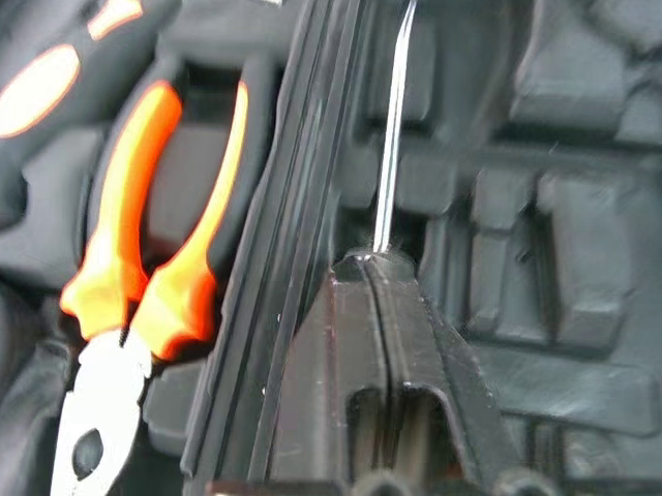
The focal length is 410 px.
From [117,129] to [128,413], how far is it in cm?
8.7

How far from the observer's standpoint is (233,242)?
0.370ft

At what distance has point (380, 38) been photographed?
0.142 m

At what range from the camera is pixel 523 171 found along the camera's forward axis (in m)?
0.115

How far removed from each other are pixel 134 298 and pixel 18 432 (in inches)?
1.66

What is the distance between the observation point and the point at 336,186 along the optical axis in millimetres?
117

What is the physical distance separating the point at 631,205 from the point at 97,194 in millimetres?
159

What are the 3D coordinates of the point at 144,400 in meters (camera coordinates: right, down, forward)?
(-0.046, 0.038, 0.101)

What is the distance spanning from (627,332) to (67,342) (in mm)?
151

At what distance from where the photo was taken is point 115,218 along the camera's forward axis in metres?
0.117

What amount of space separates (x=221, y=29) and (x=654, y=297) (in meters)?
0.163

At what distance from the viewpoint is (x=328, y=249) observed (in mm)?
112

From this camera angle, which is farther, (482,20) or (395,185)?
(482,20)

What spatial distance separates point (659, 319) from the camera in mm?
110

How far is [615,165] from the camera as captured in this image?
4.98 inches

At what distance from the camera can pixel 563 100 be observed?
125 millimetres

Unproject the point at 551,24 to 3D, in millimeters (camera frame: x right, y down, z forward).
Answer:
(73, -74, 133)

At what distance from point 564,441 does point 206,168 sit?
0.405ft

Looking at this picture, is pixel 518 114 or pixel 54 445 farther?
pixel 518 114

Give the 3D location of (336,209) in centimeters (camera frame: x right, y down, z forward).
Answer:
(0.2, -1.1, 11.5)

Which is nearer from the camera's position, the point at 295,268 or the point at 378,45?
the point at 295,268
